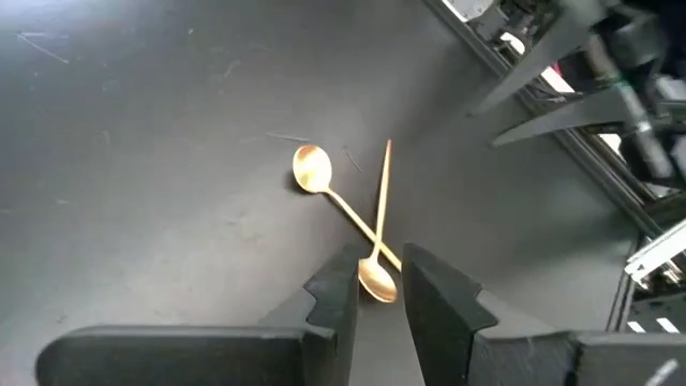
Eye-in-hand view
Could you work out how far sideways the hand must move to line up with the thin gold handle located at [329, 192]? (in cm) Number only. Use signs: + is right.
-2.5
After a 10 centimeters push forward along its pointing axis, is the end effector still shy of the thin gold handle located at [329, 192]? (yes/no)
yes
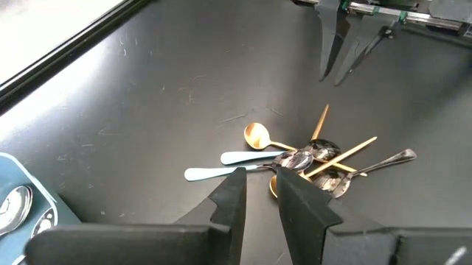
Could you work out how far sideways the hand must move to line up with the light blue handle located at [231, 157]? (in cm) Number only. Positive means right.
-1.9
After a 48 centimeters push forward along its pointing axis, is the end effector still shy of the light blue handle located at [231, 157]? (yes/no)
no
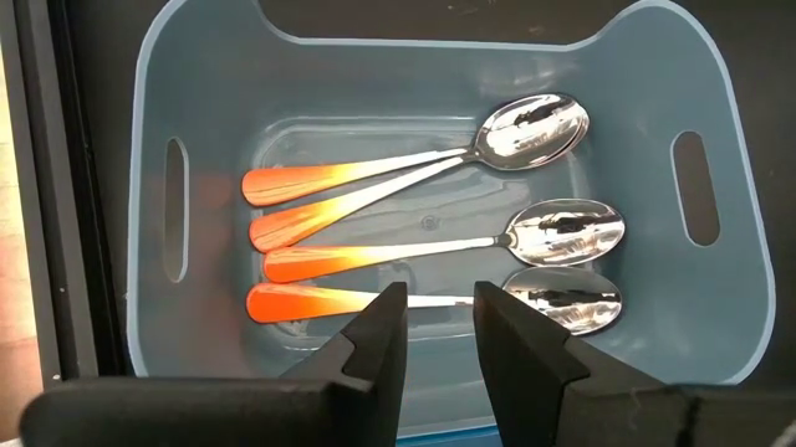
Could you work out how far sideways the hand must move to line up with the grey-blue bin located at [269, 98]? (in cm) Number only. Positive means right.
-6.9
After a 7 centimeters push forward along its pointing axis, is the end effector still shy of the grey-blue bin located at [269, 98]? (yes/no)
yes
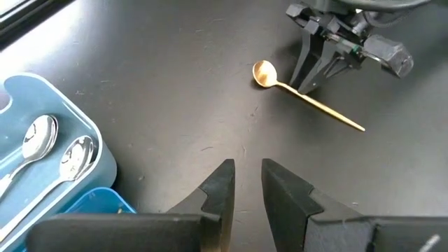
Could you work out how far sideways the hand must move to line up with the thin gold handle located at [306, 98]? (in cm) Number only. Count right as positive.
+10.5
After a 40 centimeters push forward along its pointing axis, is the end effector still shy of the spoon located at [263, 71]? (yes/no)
no
